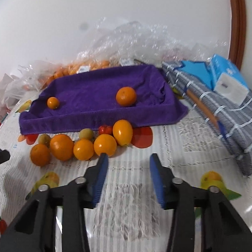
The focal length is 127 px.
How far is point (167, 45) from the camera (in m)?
0.383
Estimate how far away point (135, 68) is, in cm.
34.7
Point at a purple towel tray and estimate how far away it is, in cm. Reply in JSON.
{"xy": [89, 116], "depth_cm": 21.0}
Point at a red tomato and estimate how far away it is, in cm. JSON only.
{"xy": [105, 129], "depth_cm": 20.1}
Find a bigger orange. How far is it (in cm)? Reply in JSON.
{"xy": [126, 96], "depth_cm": 24.4}
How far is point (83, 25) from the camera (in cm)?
36.8
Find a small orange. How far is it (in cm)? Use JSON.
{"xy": [52, 103], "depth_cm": 27.2}
